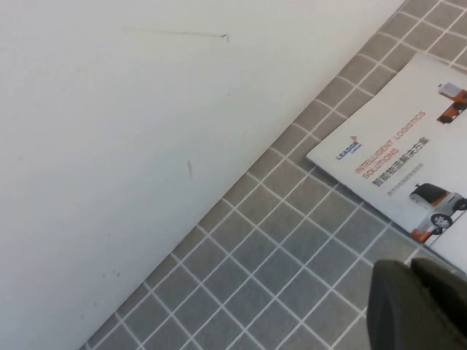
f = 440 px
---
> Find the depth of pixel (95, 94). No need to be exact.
About 36 centimetres.
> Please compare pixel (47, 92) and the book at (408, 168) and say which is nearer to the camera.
Should be pixel (47, 92).
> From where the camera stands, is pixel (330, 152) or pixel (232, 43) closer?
The nearer one is pixel (232, 43).
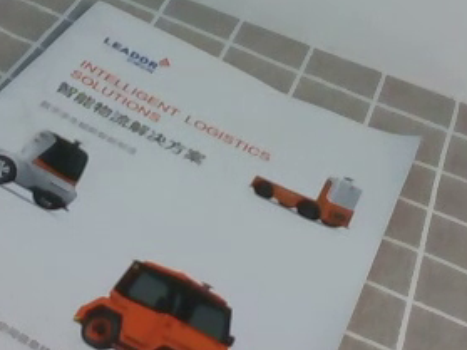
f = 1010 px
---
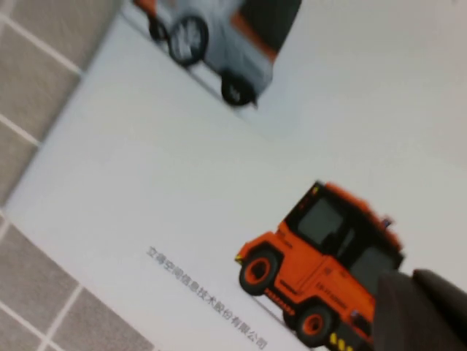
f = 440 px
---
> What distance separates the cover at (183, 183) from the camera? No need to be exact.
Estimated at 21 centimetres.
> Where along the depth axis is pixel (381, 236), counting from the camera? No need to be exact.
20 centimetres.
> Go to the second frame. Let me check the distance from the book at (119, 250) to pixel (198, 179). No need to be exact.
Just about 8 centimetres.
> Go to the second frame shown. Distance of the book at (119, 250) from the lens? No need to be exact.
Its depth is about 48 centimetres.
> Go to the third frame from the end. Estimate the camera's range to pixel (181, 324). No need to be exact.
Estimated at 53 centimetres.
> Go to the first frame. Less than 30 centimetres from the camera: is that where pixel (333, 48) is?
nope
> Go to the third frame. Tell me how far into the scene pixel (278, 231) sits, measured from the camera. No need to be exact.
21 centimetres, roughly.
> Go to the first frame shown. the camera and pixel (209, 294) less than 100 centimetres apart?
yep
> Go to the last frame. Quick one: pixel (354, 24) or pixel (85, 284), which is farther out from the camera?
My answer is pixel (85, 284).
